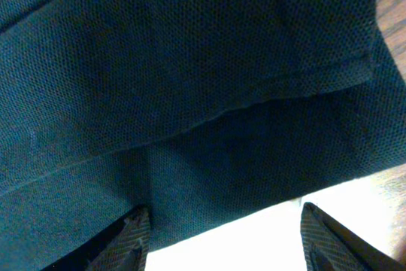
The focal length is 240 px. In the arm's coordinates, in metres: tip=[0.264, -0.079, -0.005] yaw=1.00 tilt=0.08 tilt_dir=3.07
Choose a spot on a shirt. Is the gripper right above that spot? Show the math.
Shirt: pixel (173, 113)
Going straight down, the gripper lands at: (222, 223)
Gap right in the image ≈ -0.016 m
Gap up in the image ≈ 0.045 m
Image right, in the arm's axes = (cos(yaw), sin(yaw)) = (cos(1.00), sin(1.00)) = (0.540, 0.841)
Image up, in the arm's axes = (-sin(yaw), cos(yaw)) = (-0.841, 0.540)
Move = gap right × image right + gap up × image up = -0.016 × (0.540, 0.841) + 0.045 × (-0.841, 0.540) = (-0.046, 0.011) m
Target = tip + move = (0.264, -0.079) + (-0.046, 0.011) = (0.218, -0.068) m
Length of the move = √((-0.046)² + 0.011²) = 0.047 m
Lined up (within 0.02 m)? 0.047 ≥ 0.02, so no
